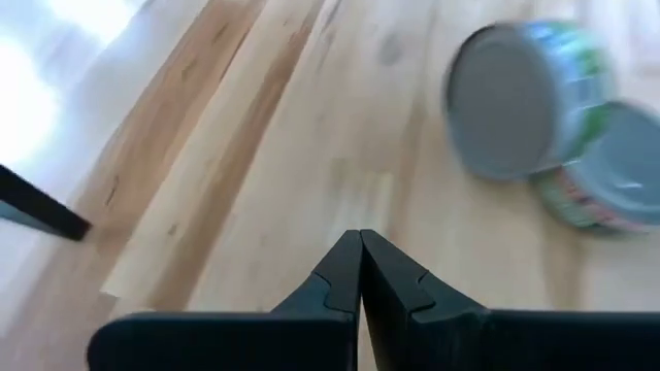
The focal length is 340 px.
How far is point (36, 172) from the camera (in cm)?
19.1
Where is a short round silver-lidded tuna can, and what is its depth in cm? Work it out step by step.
Location: (528, 81)
Opposite edges: (503, 23), (551, 167)
Apparent size = sqrt((551 - 503)^2 + (167 - 23)^2) = 152 px
Real size ≈ 7.6 cm
Depth = focal length * real size / apparent size = 340 * 7.6 / 152 = 17.0 cm
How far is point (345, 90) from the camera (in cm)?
23.9
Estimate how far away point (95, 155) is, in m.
0.20
